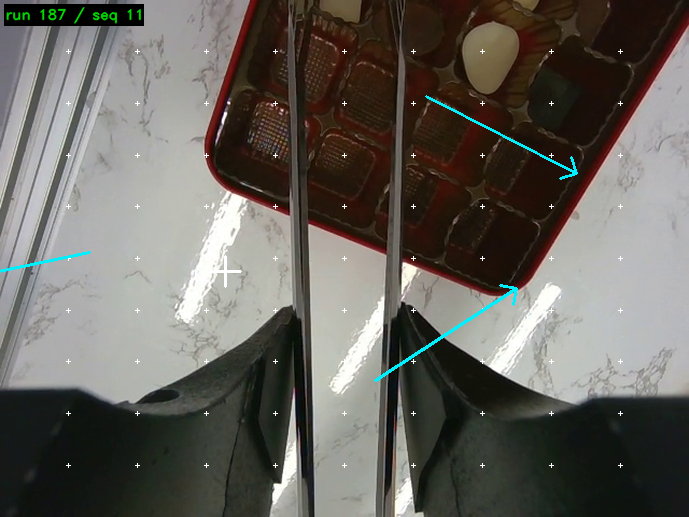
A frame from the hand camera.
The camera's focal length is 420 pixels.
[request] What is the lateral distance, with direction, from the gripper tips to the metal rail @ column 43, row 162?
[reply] Left by 17.9 cm
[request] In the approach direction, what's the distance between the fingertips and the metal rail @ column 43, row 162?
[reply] 12.1 cm
